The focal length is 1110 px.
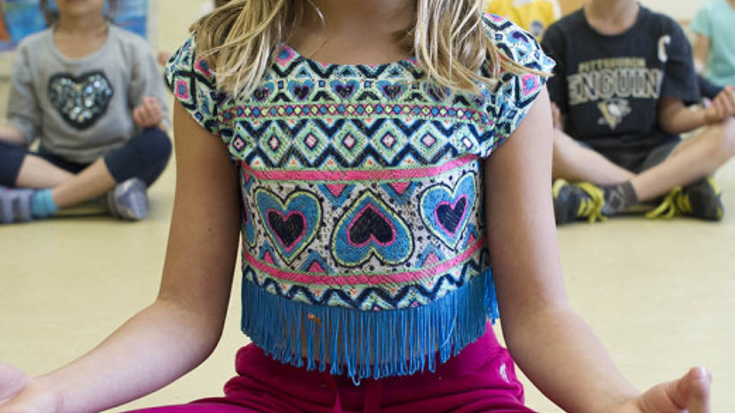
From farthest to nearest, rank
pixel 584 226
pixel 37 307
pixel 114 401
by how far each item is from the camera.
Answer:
pixel 584 226, pixel 37 307, pixel 114 401

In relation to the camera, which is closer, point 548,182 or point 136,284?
point 548,182

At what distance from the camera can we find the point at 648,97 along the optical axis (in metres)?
2.62

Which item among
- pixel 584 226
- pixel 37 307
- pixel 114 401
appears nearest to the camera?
pixel 114 401

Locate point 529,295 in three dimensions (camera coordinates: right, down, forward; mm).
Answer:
(133, 72, 926)

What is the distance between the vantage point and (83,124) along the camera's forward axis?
264 cm

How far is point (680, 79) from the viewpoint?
2640 mm

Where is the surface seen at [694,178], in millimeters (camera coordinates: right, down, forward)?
(727, -65, 2519)

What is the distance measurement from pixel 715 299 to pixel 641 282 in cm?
14

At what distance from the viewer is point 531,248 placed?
3.04 ft

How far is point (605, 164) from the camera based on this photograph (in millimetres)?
2548

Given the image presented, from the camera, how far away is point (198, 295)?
3.14 feet

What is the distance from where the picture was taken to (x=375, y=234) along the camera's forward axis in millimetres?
909

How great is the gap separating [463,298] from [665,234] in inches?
59.3

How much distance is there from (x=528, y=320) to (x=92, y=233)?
163cm

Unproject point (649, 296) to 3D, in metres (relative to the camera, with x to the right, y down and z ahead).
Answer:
(0.46, 0.15, 1.88)

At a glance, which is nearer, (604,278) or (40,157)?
(604,278)

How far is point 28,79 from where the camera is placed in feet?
8.65

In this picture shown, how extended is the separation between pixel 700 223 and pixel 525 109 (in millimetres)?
1657

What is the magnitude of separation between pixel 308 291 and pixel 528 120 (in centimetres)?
23

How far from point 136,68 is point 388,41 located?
5.89 feet

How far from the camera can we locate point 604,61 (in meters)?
2.60

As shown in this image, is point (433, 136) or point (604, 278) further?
point (604, 278)
